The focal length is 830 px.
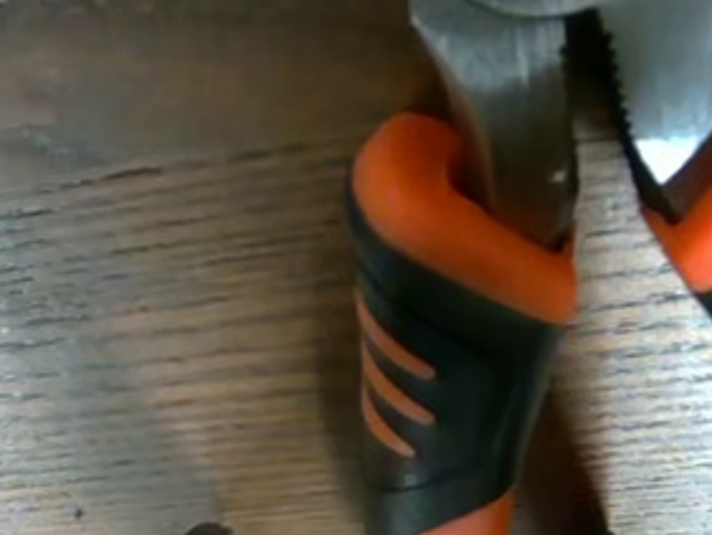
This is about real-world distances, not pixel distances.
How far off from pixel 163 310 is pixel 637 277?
4.5 cm

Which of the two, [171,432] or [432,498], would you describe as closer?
[432,498]

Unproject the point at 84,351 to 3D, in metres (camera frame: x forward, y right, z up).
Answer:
(0.086, -0.028, -0.009)

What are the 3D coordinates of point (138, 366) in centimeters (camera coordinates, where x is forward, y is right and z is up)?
(8.6, -2.2, -1.0)

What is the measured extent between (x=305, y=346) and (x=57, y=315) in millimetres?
25

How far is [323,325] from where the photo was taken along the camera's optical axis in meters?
0.080

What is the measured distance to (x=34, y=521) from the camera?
102 millimetres

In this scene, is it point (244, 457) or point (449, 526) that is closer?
point (449, 526)

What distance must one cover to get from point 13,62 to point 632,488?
74 millimetres

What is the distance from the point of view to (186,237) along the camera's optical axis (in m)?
0.076

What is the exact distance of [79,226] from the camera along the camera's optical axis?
0.077 metres

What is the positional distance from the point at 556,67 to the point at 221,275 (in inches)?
1.57

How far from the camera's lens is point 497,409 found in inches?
2.39

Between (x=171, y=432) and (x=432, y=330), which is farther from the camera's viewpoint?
(x=171, y=432)

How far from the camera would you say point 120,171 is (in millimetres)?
73

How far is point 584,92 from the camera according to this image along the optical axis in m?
0.064

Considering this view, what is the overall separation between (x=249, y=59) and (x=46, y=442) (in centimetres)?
5.3

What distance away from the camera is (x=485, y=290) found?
0.055m

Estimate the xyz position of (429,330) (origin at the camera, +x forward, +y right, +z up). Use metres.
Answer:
(0.057, 0.005, -0.004)

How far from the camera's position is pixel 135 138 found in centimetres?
7.1
